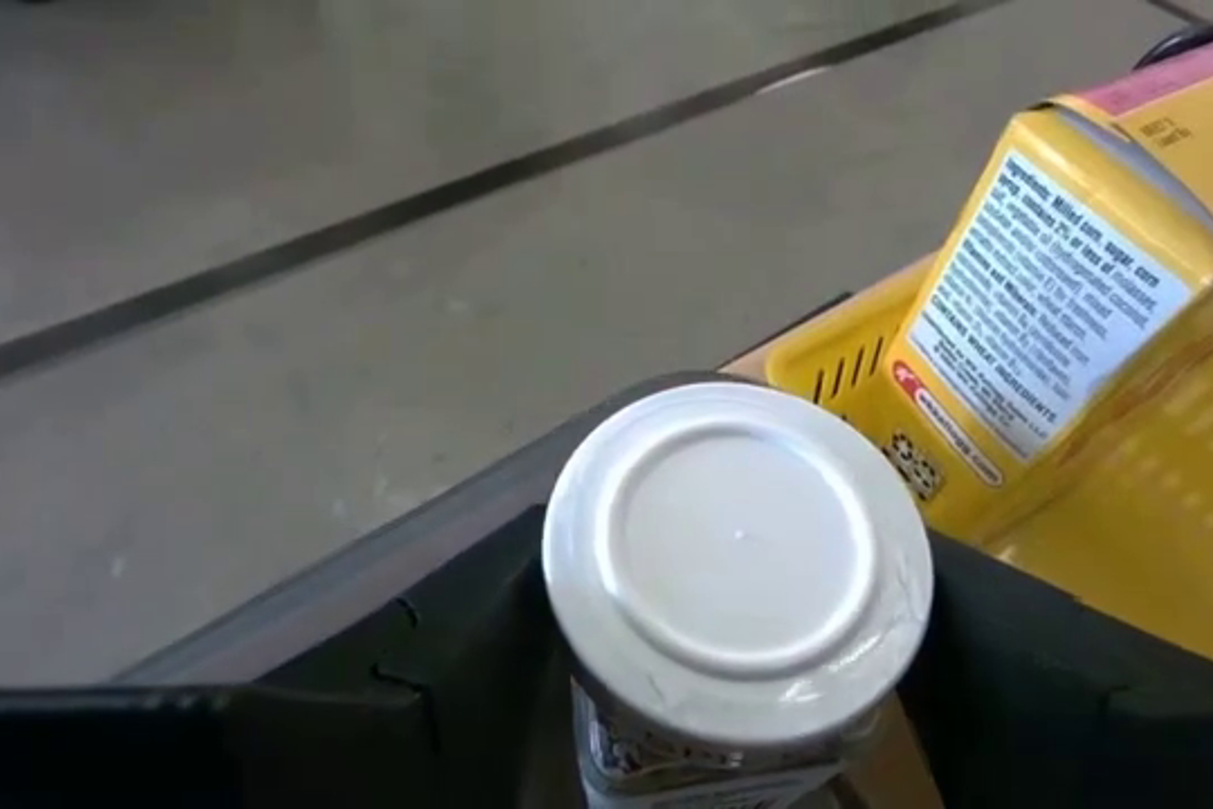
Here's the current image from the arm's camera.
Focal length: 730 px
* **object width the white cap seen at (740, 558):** 0.043 m
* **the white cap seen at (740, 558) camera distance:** 0.081 m
